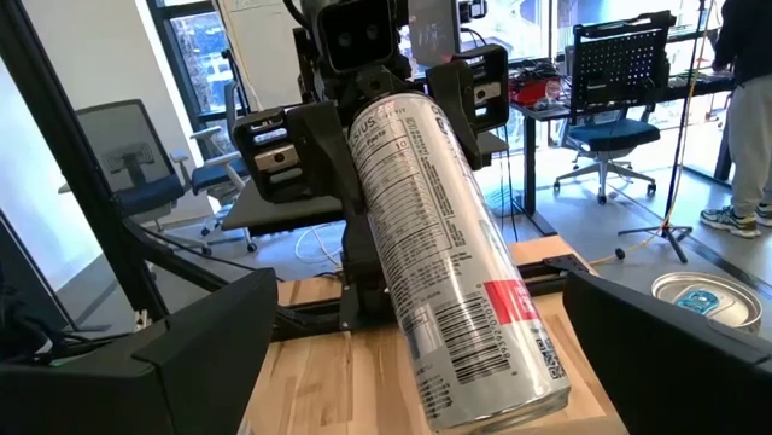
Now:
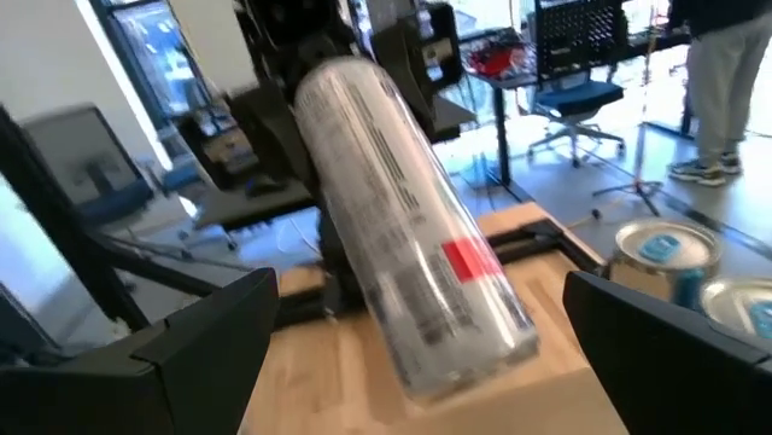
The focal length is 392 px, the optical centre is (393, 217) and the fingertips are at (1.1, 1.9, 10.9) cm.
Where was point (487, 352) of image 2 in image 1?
[518, 396]
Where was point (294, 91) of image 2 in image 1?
[353, 117]
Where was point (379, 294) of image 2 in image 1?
[415, 324]
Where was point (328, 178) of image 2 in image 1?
[375, 203]
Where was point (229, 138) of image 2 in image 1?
[280, 151]
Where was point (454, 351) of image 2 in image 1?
[486, 391]
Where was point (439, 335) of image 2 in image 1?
[473, 373]
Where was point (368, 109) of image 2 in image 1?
[423, 142]
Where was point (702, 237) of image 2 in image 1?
[742, 296]
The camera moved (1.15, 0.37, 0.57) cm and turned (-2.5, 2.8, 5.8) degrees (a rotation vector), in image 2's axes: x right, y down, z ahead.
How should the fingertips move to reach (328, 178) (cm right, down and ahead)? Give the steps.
Match in image 1: (375, 203)
Lens distortion: small
Without the rotation = (375, 203) rotated by (2.5, -2.8, -5.8) degrees = (354, 189)
Disparity in x = 354 - 328 = 26 px
Pixels from centre = 354 - 393 = -39 px
Depth = (focal length * move right - pixels from centre * move ahead) / disparity = (392 * 1.15 - (-39) * 0.57) / 26 = (450.8 - (-22.23)) / 26 = 473.03 / 26 = 18.2 cm
Right of the camera = (x - centre x) * depth / focal length = (328 - 393) * 18.2 / 392 = -3.0 cm
Down from the camera = (y - centre y) * depth / focal length = (178 - 217) * 18.2 / 392 = -1.8 cm
From the fingertips = (right, down, depth) - fingertips = (-3.0, -1.8, 18.2) - (1.1, 1.9, 10.9) = (-4.1, -3.7, 7.3) cm
Is that point where the fingertips would close? no
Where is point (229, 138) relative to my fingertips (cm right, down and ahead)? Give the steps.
Match in image 1: (280, 151)
Lens distortion: small
Without the rotation = (280, 151) rotated by (2.5, -2.8, -5.8) degrees = (251, 145)
Disparity in x = 251 - 229 = 22 px
Pixels from centre = 251 - 393 = -142 px
Depth = (focal length * move right - pixels from centre * move ahead) / disparity = (392 * 1.15 - (-142) * 0.57) / 22 = (450.8 - (-80.94)) / 22 = 531.74 / 22 = 24.2 cm
Right of the camera = (x - centre x) * depth / focal length = (229 - 393) * 24.2 / 392 = -10.1 cm
Down from the camera = (y - centre y) * depth / focal length = (138 - 217) * 24.2 / 392 = -4.9 cm
From the fingertips = (right, down, depth) - fingertips = (-10.1, -4.9, 24.2) - (1.1, 1.9, 10.9) = (-11.2, -6.8, 13.3) cm
Is that point where the fingertips would close? no
